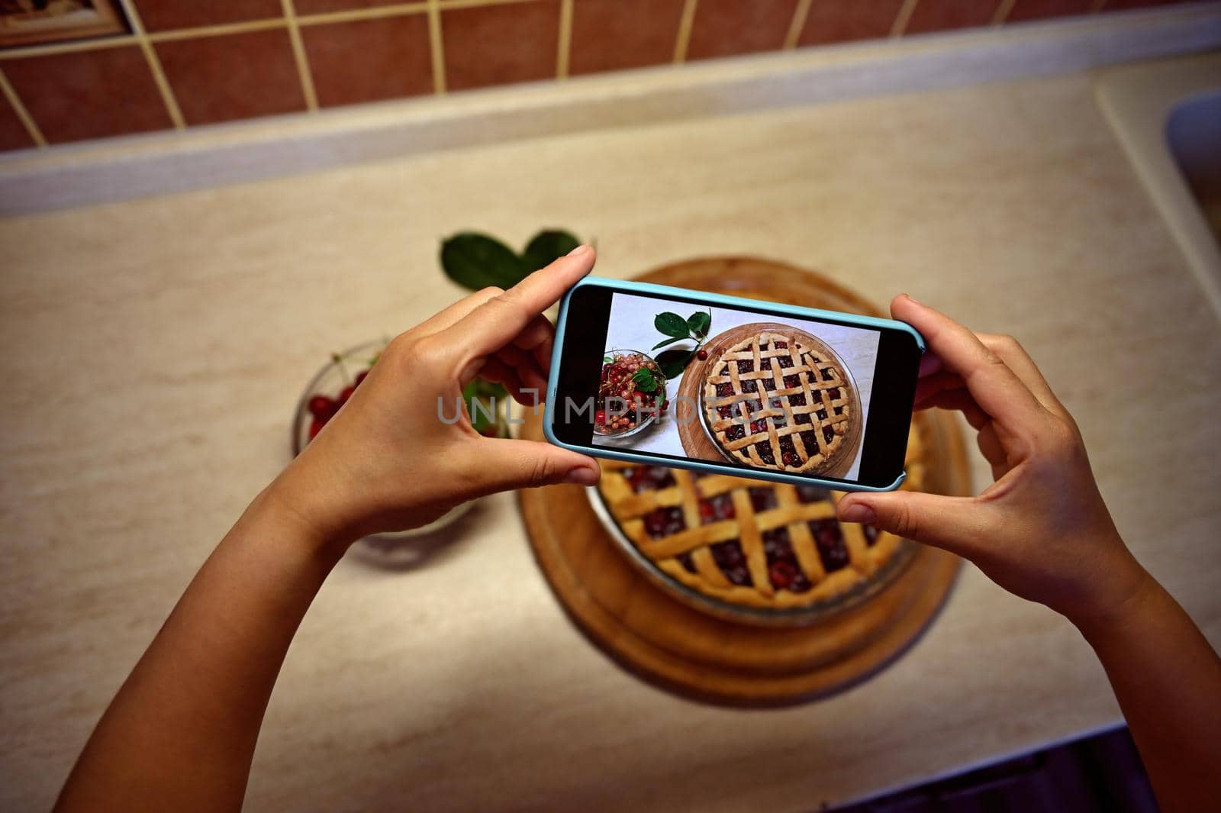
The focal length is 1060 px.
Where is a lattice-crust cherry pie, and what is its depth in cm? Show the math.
Position in the image: (750, 531)
Opposite edges: (610, 514), (901, 548)
Apparent span = √((901 − 610)² + (548 − 514)²) = 293 px
Real span ≈ 22.2 cm
Depth = focal length × real span / apparent span = 1060 × 22.2 / 293 = 80.3 cm
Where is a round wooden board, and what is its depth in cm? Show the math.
Position in the image: (702, 635)
Opposite edges: (681, 694), (845, 291)
Apparent span = √((845 − 681)² + (694 − 291)²) = 435 px
Real span ≈ 33.5 cm
Depth = focal length × real span / apparent span = 1060 × 33.5 / 435 = 81.6 cm
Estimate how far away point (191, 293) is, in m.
0.890
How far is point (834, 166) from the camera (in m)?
0.995
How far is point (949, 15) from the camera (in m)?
0.970
